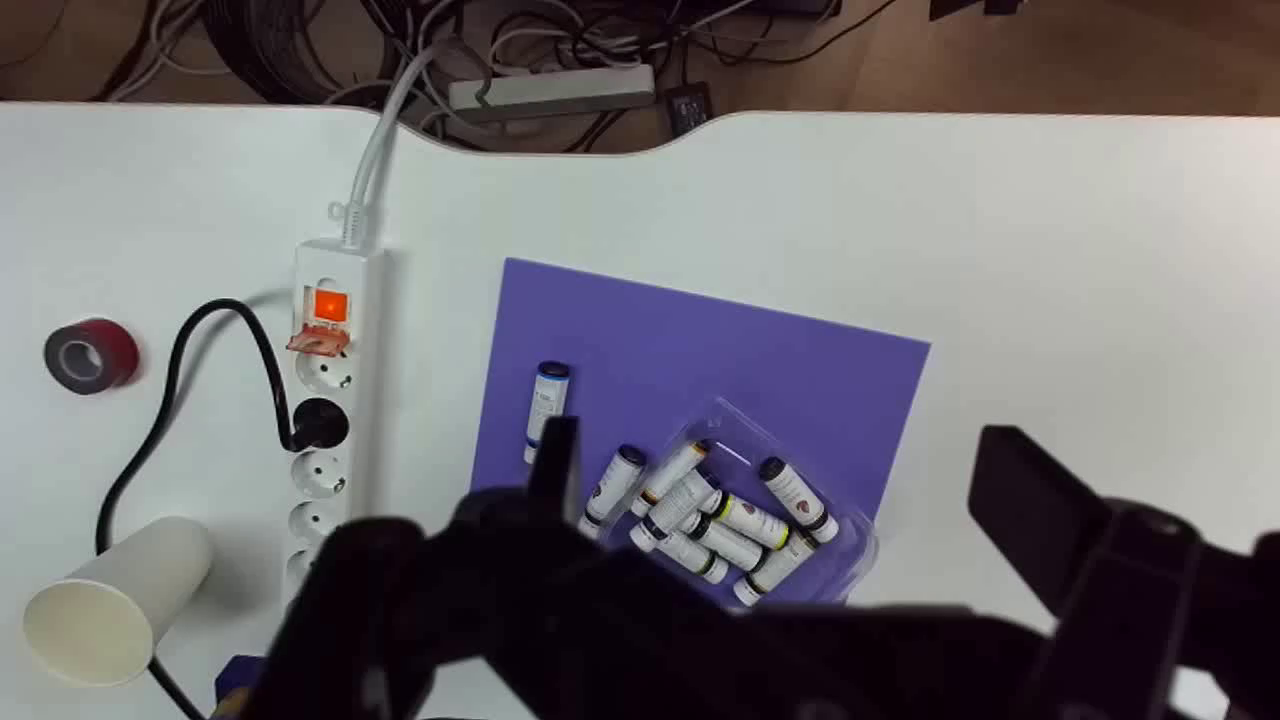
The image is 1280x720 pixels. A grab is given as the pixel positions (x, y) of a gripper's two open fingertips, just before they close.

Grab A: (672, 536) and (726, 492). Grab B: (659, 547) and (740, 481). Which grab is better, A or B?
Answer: B

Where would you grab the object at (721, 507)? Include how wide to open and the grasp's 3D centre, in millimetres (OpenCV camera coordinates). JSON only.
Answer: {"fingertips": [[673, 558], [734, 476]], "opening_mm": 87, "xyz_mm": [47, 124, 589]}

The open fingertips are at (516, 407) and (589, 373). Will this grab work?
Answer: Yes

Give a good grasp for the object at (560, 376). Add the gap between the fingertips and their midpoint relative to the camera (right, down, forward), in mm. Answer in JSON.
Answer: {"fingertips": [[522, 382], [581, 390]], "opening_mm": 44, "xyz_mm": [-70, 18, 556]}

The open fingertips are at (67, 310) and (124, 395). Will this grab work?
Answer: Yes

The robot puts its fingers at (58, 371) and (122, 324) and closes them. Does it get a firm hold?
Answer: Yes

